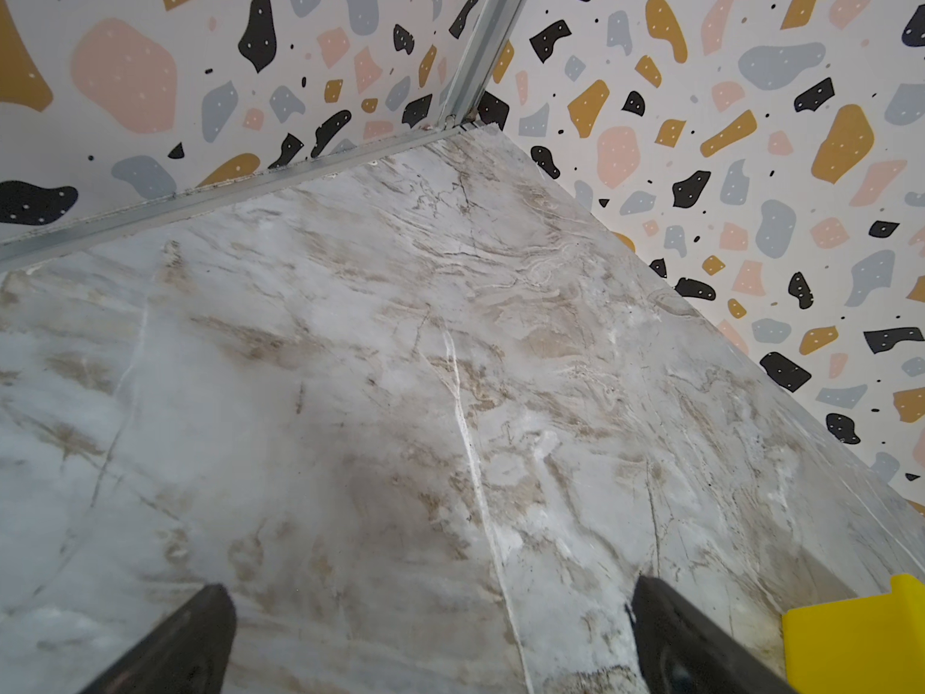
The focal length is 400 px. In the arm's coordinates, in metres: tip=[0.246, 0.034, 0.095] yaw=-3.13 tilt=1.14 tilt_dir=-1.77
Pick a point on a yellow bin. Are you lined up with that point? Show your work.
Yellow bin: pixel (888, 655)
Where the gripper would land if it went straight down: (333, 645)
Offset right in the image ≈ 0.297 m
Offset up in the image ≈ 0.000 m
Image right, in the arm's axes = (cos(yaw), sin(yaw)) = (cos(-3.13), sin(-3.13)) = (-1.000, -0.012)
Image up, in the arm's axes = (-sin(yaw), cos(yaw)) = (0.012, -1.000)
Move = offset right · image right + offset up · image up = 0.297 · (-1.000, -0.012) + 0.000 · (0.012, -1.000) = (-0.297, -0.004) m
Target = tip + move = (0.246, 0.034) + (-0.297, -0.004) = (-0.051, 0.030) m
Length of the move = √((-0.297)² + (-0.004)²) = 0.297 m
Lined up (within 0.02 m)? 0.297 ≥ 0.02, so no
